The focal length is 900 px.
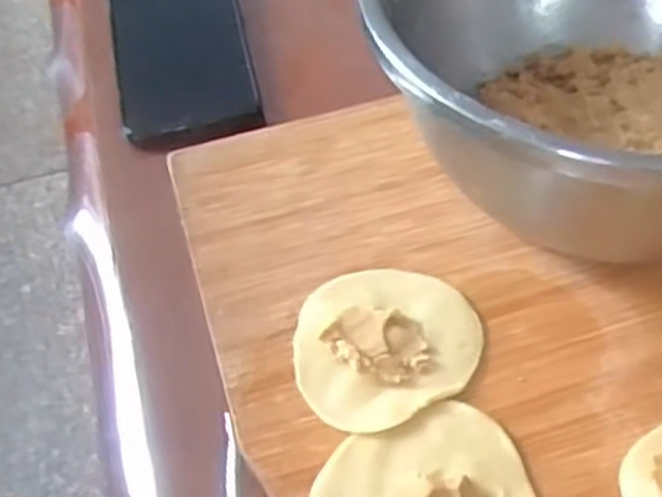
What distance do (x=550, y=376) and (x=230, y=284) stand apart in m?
0.14

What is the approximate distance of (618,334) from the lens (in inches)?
14.45

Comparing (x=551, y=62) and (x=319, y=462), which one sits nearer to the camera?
(x=319, y=462)

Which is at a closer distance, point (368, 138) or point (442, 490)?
point (442, 490)

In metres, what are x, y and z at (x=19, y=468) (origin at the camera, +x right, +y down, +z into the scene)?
(-0.303, 0.214, 0.888)

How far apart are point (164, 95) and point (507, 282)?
0.23 metres

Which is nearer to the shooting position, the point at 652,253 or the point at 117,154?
the point at 652,253

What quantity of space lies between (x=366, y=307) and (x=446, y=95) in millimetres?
102

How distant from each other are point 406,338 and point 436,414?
35 mm

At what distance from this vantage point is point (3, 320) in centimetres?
99.4

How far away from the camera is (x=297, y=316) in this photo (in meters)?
0.38

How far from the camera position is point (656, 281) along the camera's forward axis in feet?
1.25

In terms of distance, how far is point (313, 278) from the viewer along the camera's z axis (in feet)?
1.30

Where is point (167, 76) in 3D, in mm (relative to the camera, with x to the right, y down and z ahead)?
(-92, -97, 509)

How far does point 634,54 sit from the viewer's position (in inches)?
18.39

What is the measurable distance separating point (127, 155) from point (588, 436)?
278mm

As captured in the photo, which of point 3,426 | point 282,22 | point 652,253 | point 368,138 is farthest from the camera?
point 3,426

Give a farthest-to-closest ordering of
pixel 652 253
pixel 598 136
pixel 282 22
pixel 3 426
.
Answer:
pixel 3 426 > pixel 282 22 > pixel 598 136 > pixel 652 253

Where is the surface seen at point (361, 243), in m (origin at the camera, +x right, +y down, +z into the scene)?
(0.014, -0.002, 0.409)

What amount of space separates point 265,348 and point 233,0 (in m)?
0.26

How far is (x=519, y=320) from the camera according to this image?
376 millimetres

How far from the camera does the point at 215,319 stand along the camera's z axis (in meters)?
0.39

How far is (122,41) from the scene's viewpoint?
20.86 inches
